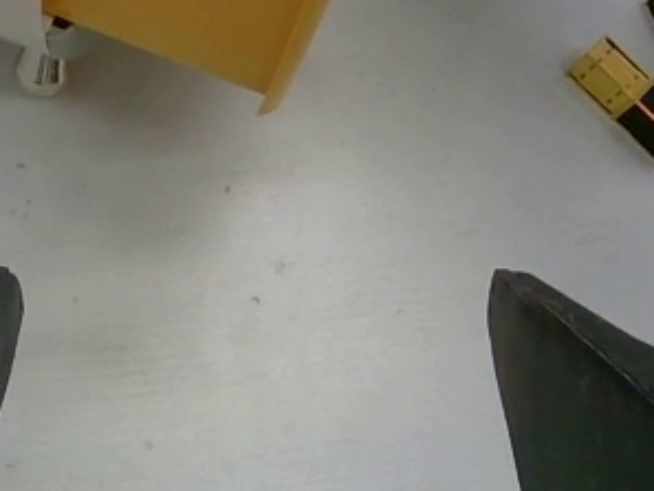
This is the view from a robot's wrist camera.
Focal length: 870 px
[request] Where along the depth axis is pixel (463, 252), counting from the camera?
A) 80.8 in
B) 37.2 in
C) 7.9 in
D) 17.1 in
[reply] D
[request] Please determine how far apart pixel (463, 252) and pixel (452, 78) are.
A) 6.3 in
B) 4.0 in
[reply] B
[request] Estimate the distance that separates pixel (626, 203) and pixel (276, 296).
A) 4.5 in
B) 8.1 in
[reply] B
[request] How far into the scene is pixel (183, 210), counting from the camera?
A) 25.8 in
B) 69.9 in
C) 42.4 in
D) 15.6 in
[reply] D
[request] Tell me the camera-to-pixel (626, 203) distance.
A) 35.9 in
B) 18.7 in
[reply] B
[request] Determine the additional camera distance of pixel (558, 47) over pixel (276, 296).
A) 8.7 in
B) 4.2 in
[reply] B
